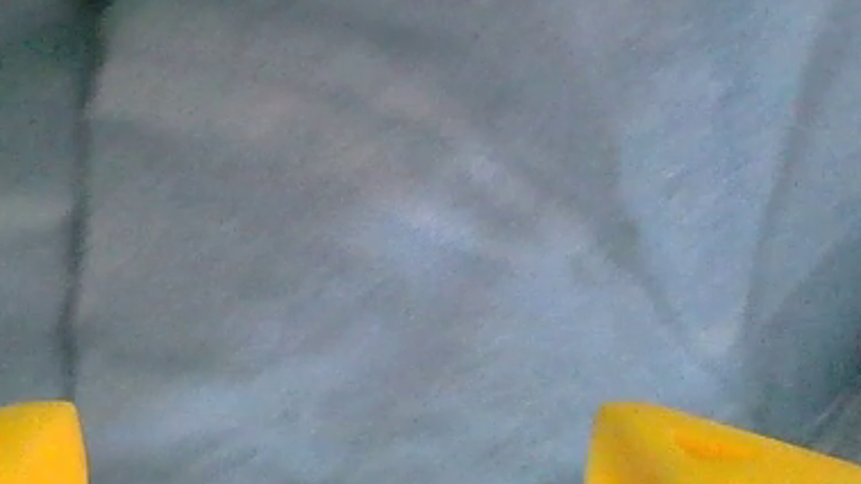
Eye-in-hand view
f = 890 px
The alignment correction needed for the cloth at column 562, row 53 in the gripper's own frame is 0.044 meters to the right and 0.009 meters up.
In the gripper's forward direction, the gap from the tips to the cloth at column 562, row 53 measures 0.093 meters.
